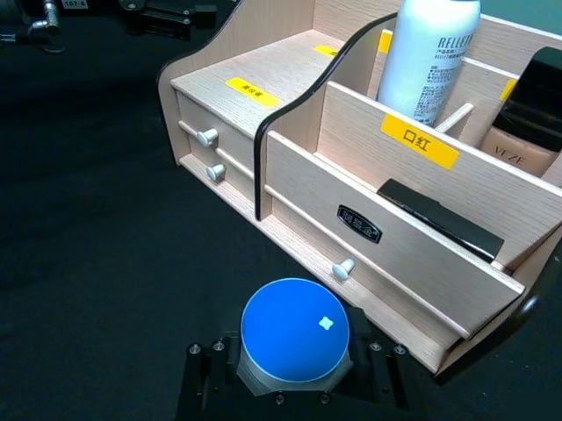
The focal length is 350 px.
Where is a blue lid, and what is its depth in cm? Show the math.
Location: (295, 326)
Opposite edges: (295, 278), (295, 381)
Apparent span = 381 - 278 = 103 px
Actual span ≈ 4.5 cm
Distance from the camera = focal length × actual span / apparent span = 350 × 4.5 / 103 = 15.3 cm
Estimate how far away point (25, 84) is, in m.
0.421
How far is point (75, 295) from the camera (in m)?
0.237
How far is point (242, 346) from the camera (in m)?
0.151
